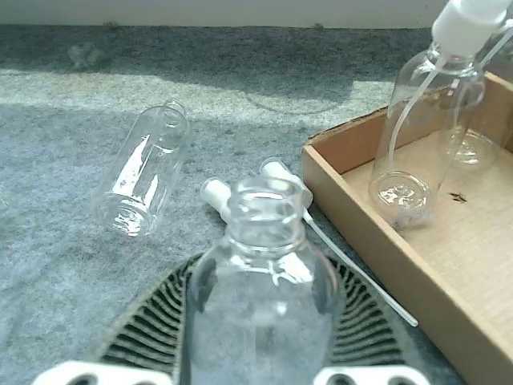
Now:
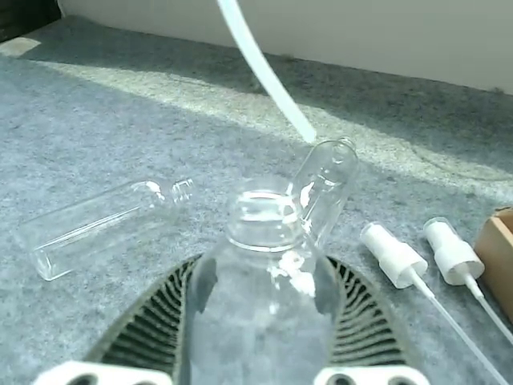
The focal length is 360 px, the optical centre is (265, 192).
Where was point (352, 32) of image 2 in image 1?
out of view
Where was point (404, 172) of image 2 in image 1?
[241, 122]
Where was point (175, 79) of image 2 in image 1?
out of view
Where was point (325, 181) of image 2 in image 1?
[163, 150]
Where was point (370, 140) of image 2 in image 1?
[206, 98]
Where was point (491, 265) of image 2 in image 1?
[315, 189]
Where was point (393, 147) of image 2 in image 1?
[228, 100]
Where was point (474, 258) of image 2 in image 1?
[304, 188]
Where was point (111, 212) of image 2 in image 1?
out of view
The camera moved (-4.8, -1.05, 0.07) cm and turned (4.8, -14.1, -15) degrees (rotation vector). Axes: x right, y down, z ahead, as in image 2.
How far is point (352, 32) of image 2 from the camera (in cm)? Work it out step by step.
In image 1: out of view, so can't triangulate
Estimated depth ~ 42.0 cm
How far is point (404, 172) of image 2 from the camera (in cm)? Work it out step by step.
In image 1: (241, 122)
Lens distortion: small
Without the rotation = (241, 122) rotated by (-4.8, 14.1, 15) degrees = (344, 159)
Parallax in x = 344 - 404 = -60 px
Pixels from centre = 344 - 265 = 79 px
Depth = (focal length * move right - pixels from centre * move ahead) / parallax = (360 * (-4.8) - 79 * 0.07) / (-60) = (-1728 - 5.53) / (-60) = -1733.53 / (-60) = 28.9 cm
